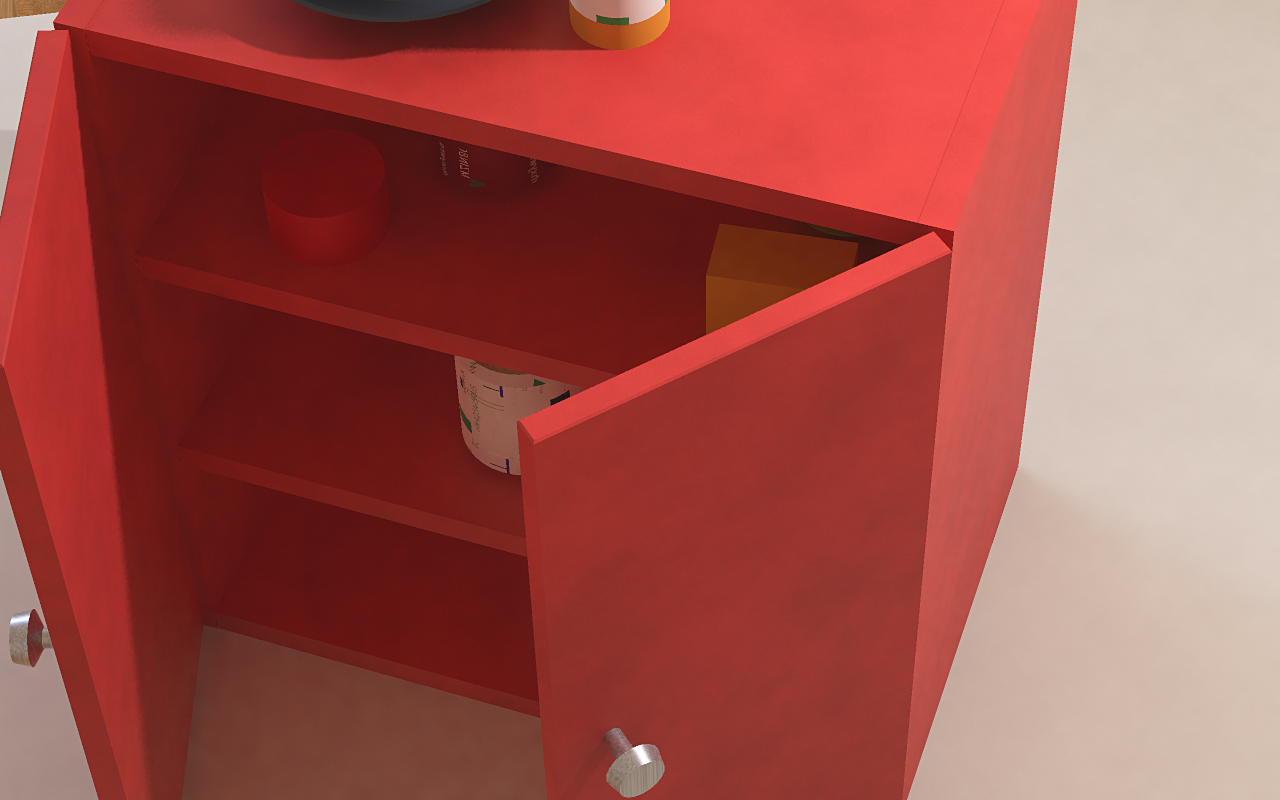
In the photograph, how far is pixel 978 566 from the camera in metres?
1.675

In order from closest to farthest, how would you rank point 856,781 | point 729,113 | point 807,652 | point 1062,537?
point 729,113, point 807,652, point 856,781, point 1062,537

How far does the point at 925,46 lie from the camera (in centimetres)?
131.7

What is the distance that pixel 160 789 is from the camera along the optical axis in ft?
5.090

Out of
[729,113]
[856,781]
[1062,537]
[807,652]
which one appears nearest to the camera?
[729,113]

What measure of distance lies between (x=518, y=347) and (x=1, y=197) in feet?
2.075

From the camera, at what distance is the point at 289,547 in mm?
1708

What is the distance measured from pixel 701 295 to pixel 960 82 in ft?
0.621

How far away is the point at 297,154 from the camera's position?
144.3cm

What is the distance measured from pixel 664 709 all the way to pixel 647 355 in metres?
0.168

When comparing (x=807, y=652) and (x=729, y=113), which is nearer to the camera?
(x=729, y=113)

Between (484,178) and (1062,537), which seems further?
(1062,537)

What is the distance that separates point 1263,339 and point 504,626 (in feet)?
1.682

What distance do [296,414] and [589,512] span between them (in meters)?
0.387

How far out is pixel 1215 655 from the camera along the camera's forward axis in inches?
65.61

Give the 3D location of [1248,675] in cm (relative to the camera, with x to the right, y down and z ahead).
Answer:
(34.3, 15.5, 165.7)

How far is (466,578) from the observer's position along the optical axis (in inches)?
66.60

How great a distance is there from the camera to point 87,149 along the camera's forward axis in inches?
54.18

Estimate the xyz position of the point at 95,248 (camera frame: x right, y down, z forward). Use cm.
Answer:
(-25.8, -7.2, 139.3)

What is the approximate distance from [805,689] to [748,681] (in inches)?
1.79

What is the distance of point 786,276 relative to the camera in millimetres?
1362

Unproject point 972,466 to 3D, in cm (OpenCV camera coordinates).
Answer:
(17.2, 3.4, 152.3)
